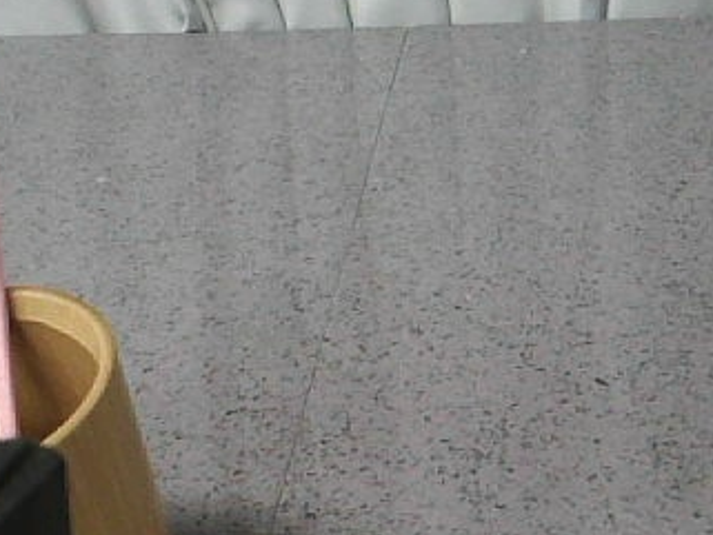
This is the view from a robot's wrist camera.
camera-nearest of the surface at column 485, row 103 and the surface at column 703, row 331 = The surface at column 703, row 331.
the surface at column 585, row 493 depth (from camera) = 41 cm.
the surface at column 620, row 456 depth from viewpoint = 43 cm.
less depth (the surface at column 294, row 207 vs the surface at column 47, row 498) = The surface at column 47, row 498.
